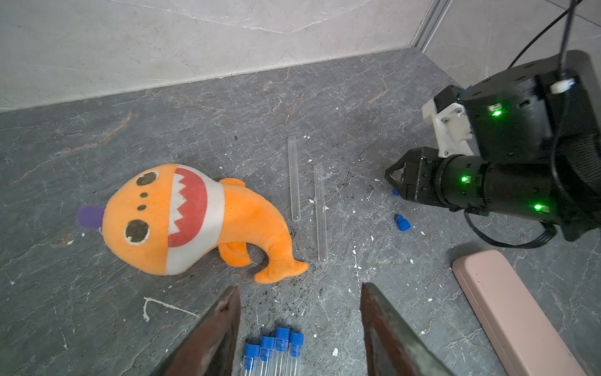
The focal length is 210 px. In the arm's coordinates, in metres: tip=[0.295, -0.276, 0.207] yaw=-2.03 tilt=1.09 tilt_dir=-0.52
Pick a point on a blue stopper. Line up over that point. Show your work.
Blue stopper: at (282, 335)
Where the gripper would land: (282, 323)
Error right in the image ≈ 0.001 m
Error up in the image ≈ -0.012 m
Image right, in the arm's axes = (cos(yaw), sin(yaw)) = (cos(-2.03), sin(-2.03)) = (-0.443, -0.896)
Image up, in the arm's axes = (-sin(yaw), cos(yaw)) = (0.896, -0.443)
Move = error right × image right + error up × image up = 0.001 × (-0.443, -0.896) + (-0.012) × (0.896, -0.443) = (-0.011, 0.004) m
Target = tip + move = (0.295, -0.276) + (-0.011, 0.004) = (0.284, -0.272) m
Length of the move = √((-0.011)² + 0.004²) = 0.012 m
Lined up before the move (within 0.02 m)? 0.012 < 0.02, so yes
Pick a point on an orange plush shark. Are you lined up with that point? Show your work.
Orange plush shark: at (182, 221)
Where the gripper would land: (282, 323)
Error right in the image ≈ -0.111 m
Error up in the image ≈ 0.080 m
Image right, in the arm's axes = (cos(yaw), sin(yaw)) = (cos(-2.03), sin(-2.03)) = (-0.443, -0.896)
Image up, in the arm's axes = (-sin(yaw), cos(yaw)) = (0.896, -0.443)
Move = error right × image right + error up × image up = -0.111 × (-0.443, -0.896) + 0.080 × (0.896, -0.443) = (0.121, 0.064) m
Target = tip + move = (0.295, -0.276) + (0.121, 0.064) = (0.416, -0.212) m
Length of the move = √(0.121² + 0.064²) = 0.137 m
Lined up (within 0.02 m)? 0.137 ≥ 0.02, so no
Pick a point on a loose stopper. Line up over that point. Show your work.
Loose stopper: at (402, 222)
Where the gripper would land: (282, 323)
Error right in the image ≈ 0.179 m
Error up in the image ≈ 0.121 m
Image right, in the arm's axes = (cos(yaw), sin(yaw)) = (cos(-2.03), sin(-2.03)) = (-0.443, -0.896)
Image up, in the arm's axes = (-sin(yaw), cos(yaw)) = (0.896, -0.443)
Move = error right × image right + error up × image up = 0.179 × (-0.443, -0.896) + 0.121 × (0.896, -0.443) = (0.029, -0.214) m
Target = tip + move = (0.295, -0.276) + (0.029, -0.214) = (0.324, -0.490) m
Length of the move = √(0.029² + (-0.214)²) = 0.216 m
Lined up before the move (within 0.02 m)? 0.216 ≥ 0.02, so no
